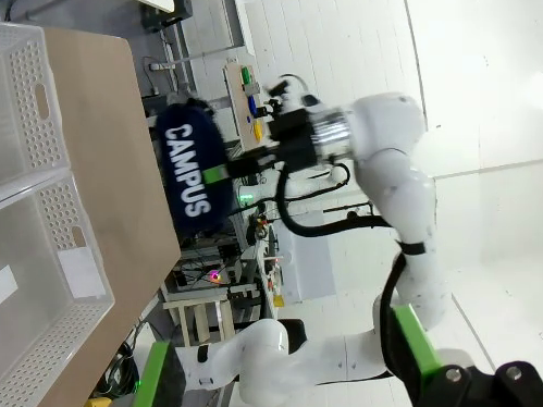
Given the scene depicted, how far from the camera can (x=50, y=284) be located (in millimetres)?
545

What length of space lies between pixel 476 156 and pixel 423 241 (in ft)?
10.783

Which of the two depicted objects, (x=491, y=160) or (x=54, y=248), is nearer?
(x=54, y=248)

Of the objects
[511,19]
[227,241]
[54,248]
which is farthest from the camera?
[511,19]

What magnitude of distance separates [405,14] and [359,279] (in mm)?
2550

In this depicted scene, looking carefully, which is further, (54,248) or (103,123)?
(103,123)

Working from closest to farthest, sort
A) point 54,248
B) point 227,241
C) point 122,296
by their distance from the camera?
point 54,248 → point 122,296 → point 227,241

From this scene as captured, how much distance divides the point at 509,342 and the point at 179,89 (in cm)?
354.5

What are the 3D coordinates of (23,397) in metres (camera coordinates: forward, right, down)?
(0.341, -0.277, 0.214)

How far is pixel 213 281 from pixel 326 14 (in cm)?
249.6

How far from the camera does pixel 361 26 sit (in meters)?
3.228

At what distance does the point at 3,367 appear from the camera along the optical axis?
1.305 feet

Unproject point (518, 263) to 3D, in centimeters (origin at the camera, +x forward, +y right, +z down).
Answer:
(335.3, 244.8, 57.1)

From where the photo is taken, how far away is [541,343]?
91.09 inches

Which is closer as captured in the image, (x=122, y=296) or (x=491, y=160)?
(x=122, y=296)

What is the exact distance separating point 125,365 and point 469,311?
2950 mm

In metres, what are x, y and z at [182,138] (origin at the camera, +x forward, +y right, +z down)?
(0.616, -0.142, -0.104)

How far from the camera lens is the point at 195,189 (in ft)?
2.076

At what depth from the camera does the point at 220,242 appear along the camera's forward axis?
2280mm

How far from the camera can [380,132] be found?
584 mm

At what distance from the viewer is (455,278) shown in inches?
134.99

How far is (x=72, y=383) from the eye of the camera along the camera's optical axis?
1.652 ft

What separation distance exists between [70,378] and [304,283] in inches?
66.29
